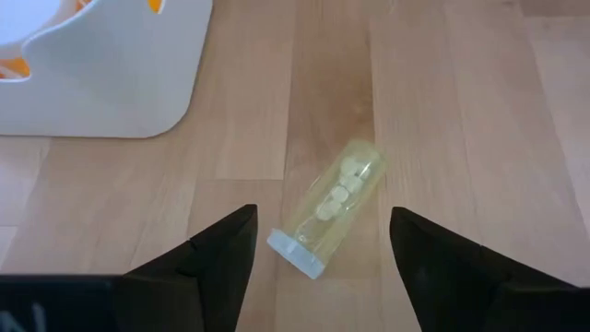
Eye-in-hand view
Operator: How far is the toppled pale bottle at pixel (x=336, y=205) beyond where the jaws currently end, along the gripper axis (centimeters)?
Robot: 3.3 centimeters
